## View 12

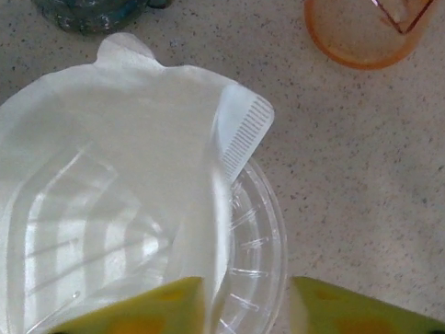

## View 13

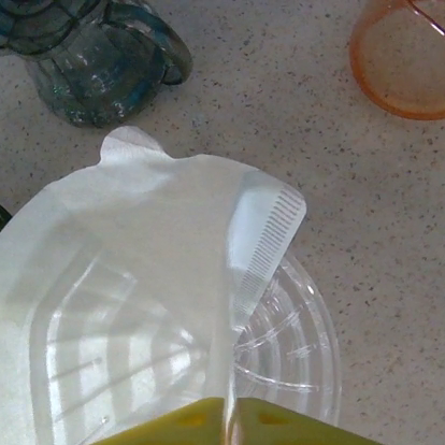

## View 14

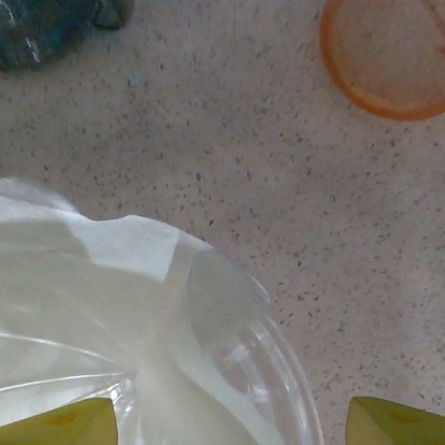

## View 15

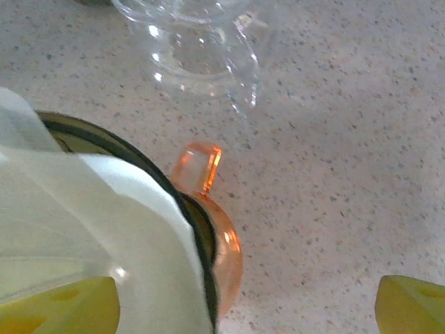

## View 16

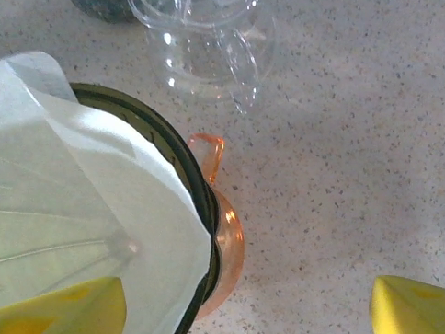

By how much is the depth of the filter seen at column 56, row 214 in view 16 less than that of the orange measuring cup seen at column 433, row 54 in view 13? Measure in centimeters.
14.0 centimetres
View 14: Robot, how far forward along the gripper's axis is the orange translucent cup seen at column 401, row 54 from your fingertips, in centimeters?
~22.9 centimetres
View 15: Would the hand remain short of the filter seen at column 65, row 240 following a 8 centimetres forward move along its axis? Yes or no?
No
